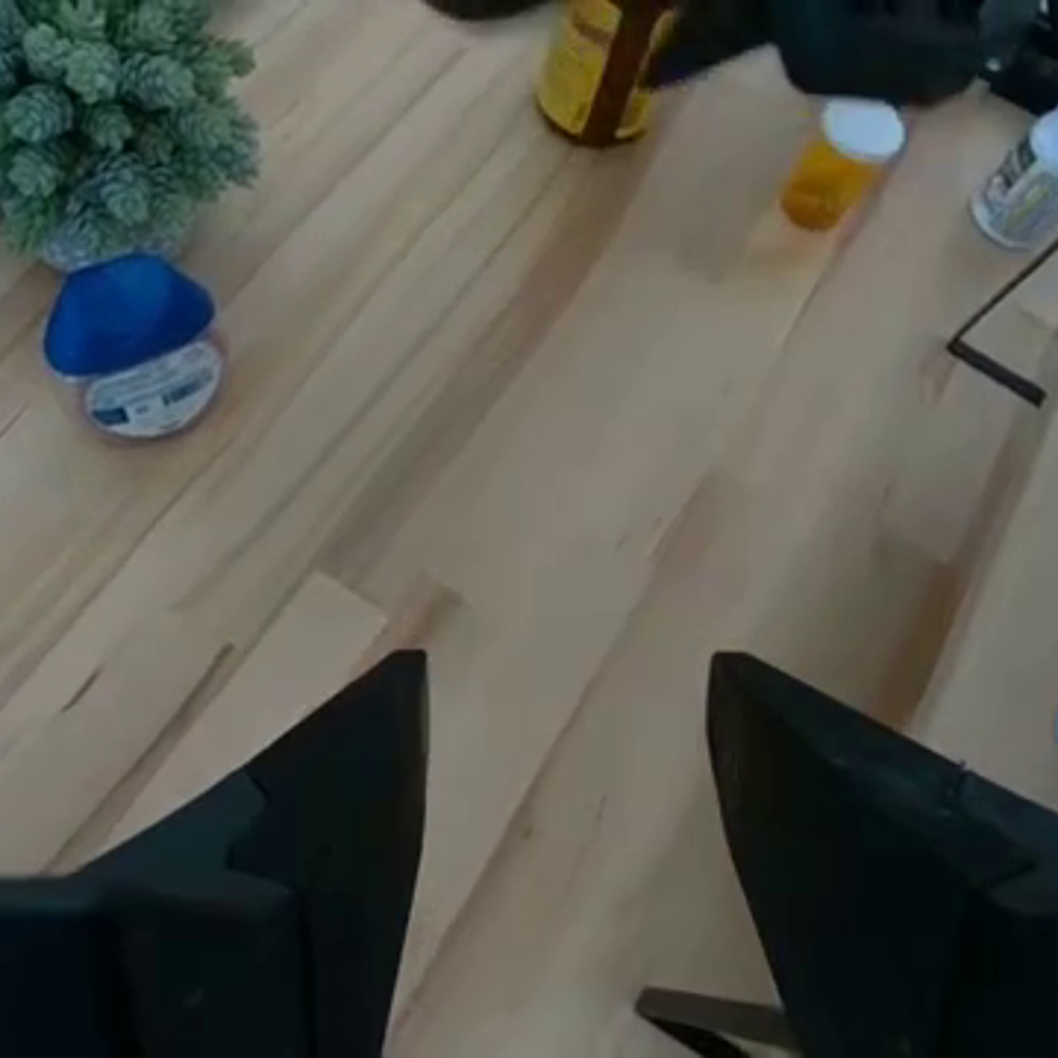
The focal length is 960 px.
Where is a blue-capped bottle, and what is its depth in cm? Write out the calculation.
Location: (136, 342)
Opposite edges: (50, 367), (217, 330)
Apparent size = sqrt((217 - 50)^2 + (367 - 330)^2) = 171 px
True size: about 6.9 cm
Depth = focal length * true size / apparent size = 960 * 6.9 / 171 = 38.7 cm
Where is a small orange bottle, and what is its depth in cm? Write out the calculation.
Location: (853, 145)
Opposite edges: (807, 147), (873, 180)
Apparent size = sqrt((873 - 807)^2 + (180 - 147)^2) = 74 px
True size: about 4.1 cm
Depth = focal length * true size / apparent size = 960 * 4.1 / 74 = 53.2 cm
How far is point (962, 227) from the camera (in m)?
0.59
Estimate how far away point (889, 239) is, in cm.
57.8
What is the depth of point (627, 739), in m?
0.44
